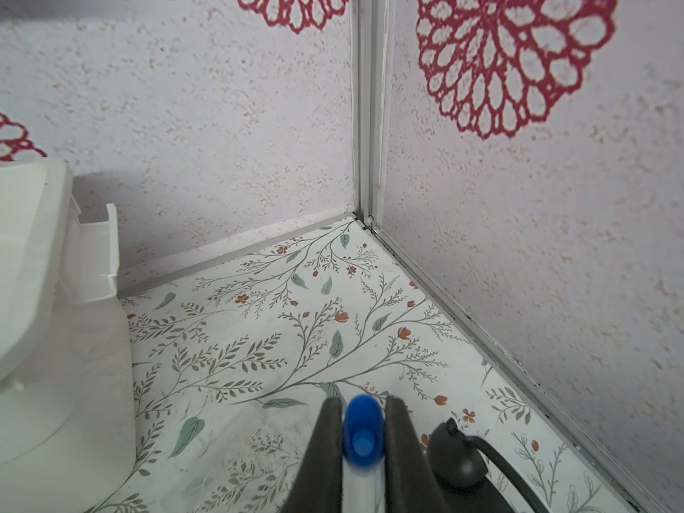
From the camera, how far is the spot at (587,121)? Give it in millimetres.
215 millimetres
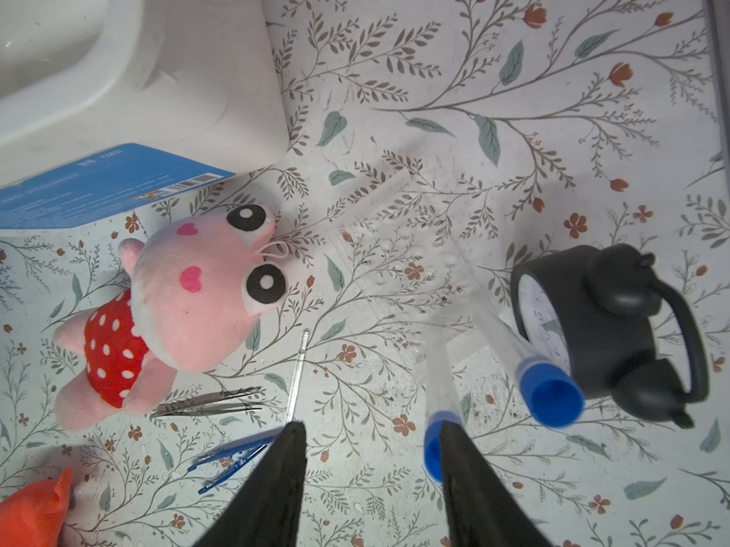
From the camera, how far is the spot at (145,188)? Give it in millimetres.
241 millimetres
